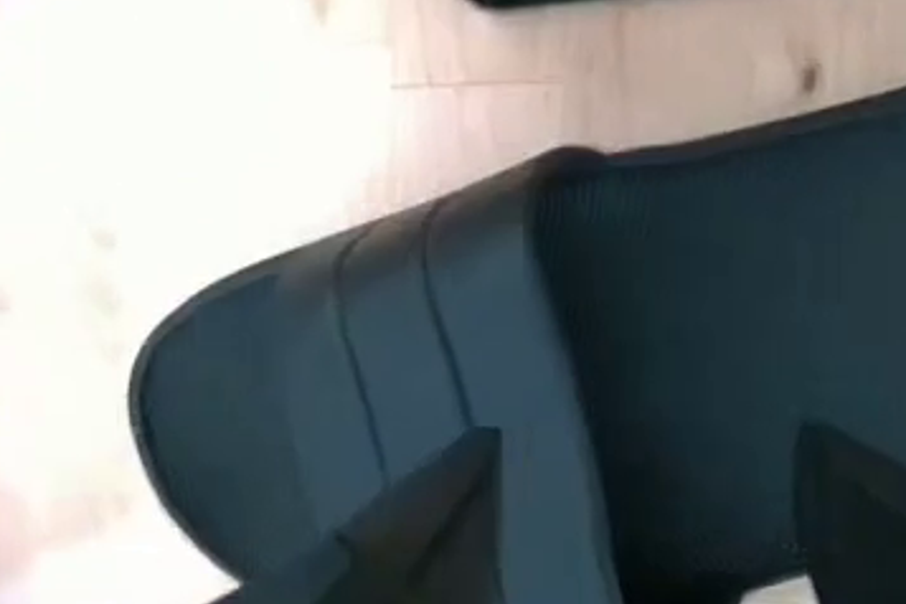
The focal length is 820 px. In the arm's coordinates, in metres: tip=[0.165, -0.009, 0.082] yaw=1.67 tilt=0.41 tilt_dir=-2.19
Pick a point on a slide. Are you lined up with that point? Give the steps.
Slide: pixel (770, 315)
Spot straight below the gripper: (713, 383)
Error right in the image: about 0.010 m
Error up in the image: about 0.014 m
Image right, in the arm's axes = (cos(yaw), sin(yaw)) = (cos(1.67), sin(1.67)) = (-0.099, 0.995)
Image up, in the arm's axes = (-sin(yaw), cos(yaw)) = (-0.995, -0.099)
Move = error right * image right + error up * image up = 0.010 * (-0.099, 0.995) + 0.014 * (-0.995, -0.099) = (-0.015, 0.009) m
New position = tip + move = (0.165, -0.009) + (-0.015, 0.009) = (0.150, 0.000) m
Length of the move = sqrt((-0.015)^2 + 0.009^2) = 0.017 m
Lined up (within 0.02 m)? 0.017 < 0.02, so yes
